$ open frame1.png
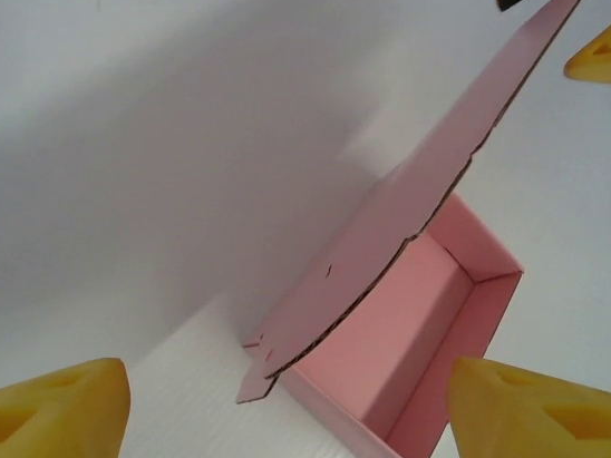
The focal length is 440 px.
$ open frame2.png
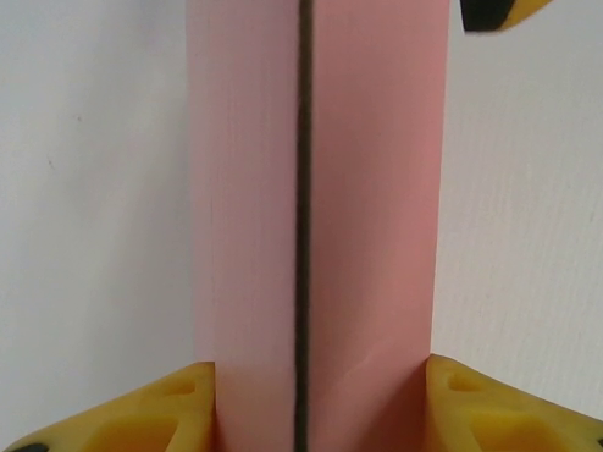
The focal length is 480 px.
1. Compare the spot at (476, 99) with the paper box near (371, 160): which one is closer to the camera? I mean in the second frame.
the paper box near (371, 160)
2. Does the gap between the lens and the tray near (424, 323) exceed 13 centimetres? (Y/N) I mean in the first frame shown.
Y
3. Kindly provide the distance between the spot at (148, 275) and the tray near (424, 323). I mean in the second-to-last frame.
17.4 centimetres
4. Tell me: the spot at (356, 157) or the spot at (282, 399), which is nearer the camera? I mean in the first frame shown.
the spot at (282, 399)
